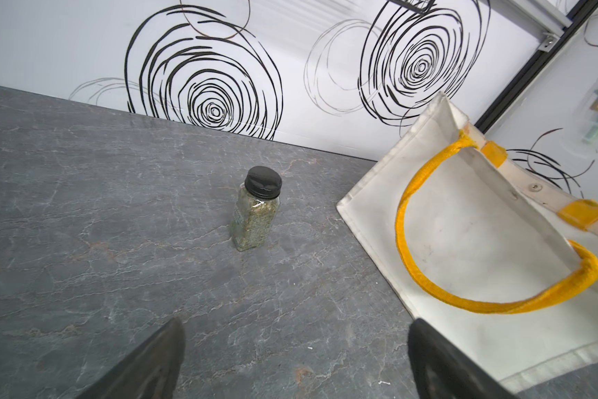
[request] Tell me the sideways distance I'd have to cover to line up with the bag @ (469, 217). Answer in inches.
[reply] right by 9.1 inches
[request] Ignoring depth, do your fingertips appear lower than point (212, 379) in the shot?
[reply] no
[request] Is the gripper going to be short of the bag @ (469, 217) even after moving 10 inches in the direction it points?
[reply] no
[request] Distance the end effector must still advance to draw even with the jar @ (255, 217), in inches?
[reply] 6.7 inches
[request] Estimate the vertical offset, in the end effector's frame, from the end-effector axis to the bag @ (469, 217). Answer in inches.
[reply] down by 3.1 inches
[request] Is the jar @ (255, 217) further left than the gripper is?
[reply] yes
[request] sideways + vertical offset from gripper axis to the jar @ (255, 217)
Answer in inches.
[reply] left by 2.0 inches, down by 2.3 inches
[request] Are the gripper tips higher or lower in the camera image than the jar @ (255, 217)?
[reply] lower
